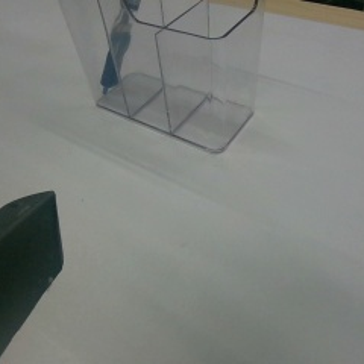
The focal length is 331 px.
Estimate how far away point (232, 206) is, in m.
0.208
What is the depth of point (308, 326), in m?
0.160
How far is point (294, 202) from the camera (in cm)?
20.7
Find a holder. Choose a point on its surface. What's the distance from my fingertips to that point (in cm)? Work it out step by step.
Where the fingertips would meet: at (215, 200), depth ≈ 11.2 cm
Holder: at (187, 69), depth ≈ 19.6 cm
Forward = object depth − fingertip depth = 19.6 − 11.2 = 8.4 cm
Right of the fingertips ≈ -1.0 cm
Down from the fingertips ≈ -7.3 cm
Straight-line distance = √(forward² + right² + down²) = √(8.4² + (-1.0)² + (-7.3)²) = 11.2 cm
